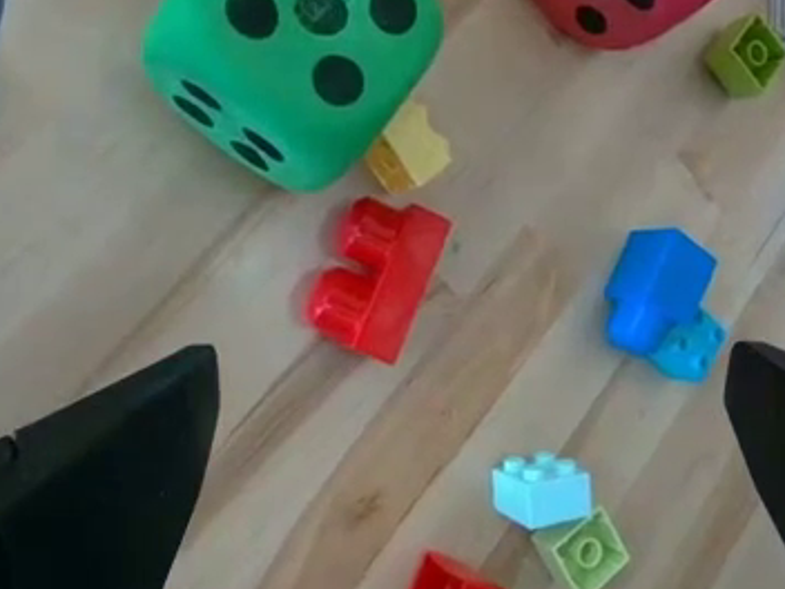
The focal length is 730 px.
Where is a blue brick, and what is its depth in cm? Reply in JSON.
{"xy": [538, 485], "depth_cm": 30.9}
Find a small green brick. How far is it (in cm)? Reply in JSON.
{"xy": [583, 552], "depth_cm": 33.5}
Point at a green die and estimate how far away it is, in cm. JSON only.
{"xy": [297, 25], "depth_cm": 22.6}
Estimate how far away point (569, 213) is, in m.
0.357
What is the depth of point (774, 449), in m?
0.095
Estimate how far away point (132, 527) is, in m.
0.081
